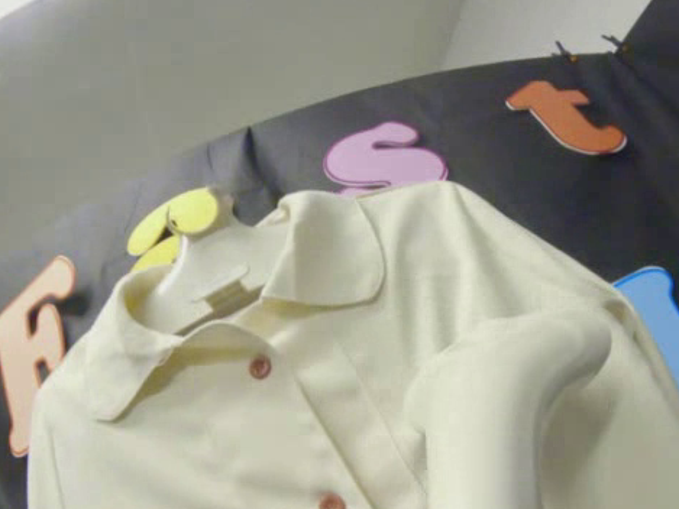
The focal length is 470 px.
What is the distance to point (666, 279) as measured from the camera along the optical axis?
58.5 centimetres

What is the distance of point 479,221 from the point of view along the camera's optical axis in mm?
326

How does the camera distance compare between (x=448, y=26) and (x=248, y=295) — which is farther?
(x=448, y=26)

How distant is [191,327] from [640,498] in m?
0.290

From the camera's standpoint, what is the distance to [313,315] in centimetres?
28.1

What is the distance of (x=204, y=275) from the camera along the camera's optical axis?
34.3cm

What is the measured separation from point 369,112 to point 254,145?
244 mm

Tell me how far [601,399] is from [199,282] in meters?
0.279

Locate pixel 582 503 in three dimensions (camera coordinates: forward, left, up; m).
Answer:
(0.175, -0.112, -0.136)

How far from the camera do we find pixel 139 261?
2.583 ft

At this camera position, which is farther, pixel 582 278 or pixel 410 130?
pixel 410 130

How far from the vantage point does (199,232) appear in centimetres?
38.0

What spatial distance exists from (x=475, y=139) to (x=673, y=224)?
406 mm

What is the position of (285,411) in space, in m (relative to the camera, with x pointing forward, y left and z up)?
(0.244, 0.032, -0.093)

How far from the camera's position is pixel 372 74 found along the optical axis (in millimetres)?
2569

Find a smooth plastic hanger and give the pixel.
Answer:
[207,266]

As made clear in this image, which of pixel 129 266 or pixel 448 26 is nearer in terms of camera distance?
pixel 129 266

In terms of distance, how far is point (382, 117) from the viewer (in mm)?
950

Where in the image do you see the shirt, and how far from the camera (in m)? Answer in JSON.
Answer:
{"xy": [207, 469], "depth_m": 0.232}
